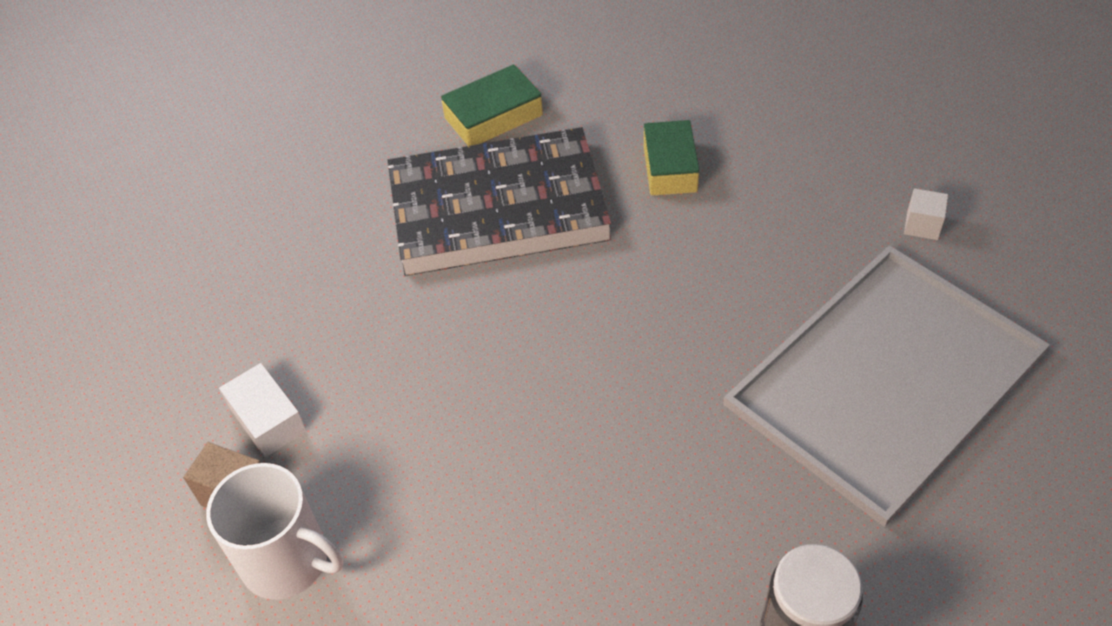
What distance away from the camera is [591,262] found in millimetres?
1320

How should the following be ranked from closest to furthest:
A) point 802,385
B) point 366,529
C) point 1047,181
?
point 366,529 < point 802,385 < point 1047,181

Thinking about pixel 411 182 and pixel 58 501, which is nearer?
pixel 58 501

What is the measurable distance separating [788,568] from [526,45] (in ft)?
2.905

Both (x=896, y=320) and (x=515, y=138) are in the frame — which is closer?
(x=896, y=320)

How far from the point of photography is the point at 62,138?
1.500 m

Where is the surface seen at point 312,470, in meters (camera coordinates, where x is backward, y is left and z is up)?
(-1.164, 0.253, -0.164)

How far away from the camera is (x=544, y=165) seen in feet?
4.528

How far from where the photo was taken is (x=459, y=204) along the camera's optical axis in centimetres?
134.7

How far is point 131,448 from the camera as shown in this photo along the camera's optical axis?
3.913 ft

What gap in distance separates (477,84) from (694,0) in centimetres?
36.9

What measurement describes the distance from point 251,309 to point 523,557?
454mm

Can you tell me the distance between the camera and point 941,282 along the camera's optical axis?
1.257 metres

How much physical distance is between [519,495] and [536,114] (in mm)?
557

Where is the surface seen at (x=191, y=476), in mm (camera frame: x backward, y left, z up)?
(-1099, 358, -160)

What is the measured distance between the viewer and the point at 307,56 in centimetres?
158.1

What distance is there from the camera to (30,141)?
1500mm
